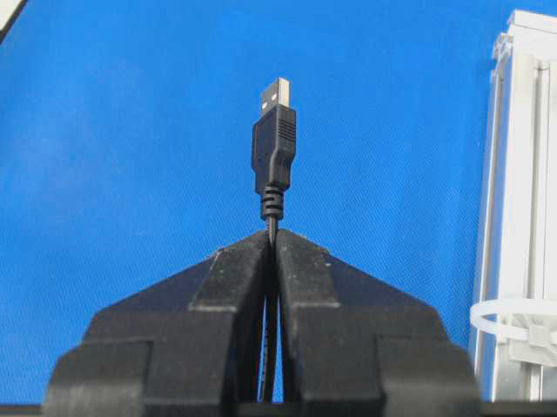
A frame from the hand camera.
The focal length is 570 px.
Operator: What depth does the camera see the point at (43, 294) at? I need it in cm. Return JSON.
Robot: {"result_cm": 25.0}
Operator: I want to know how far the point at (319, 319) is from the camera. I need it in cm. Return JSON.
Robot: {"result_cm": 9.2}
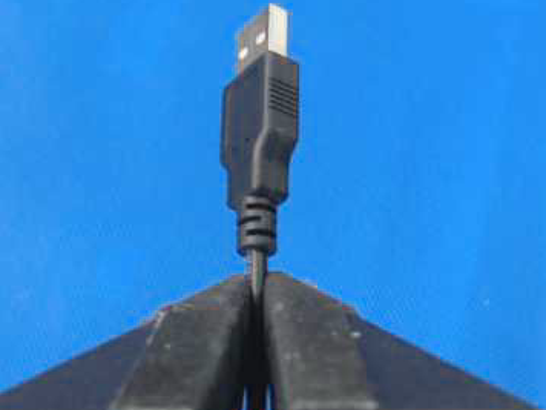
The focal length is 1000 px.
Operator: What depth does the camera see the point at (23, 115) at? I need it in cm. Return JSON.
Robot: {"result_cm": 28.9}
Operator: I want to know how far the point at (371, 2) is from the camera. I need it in cm. Return JSON.
Robot: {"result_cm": 31.4}
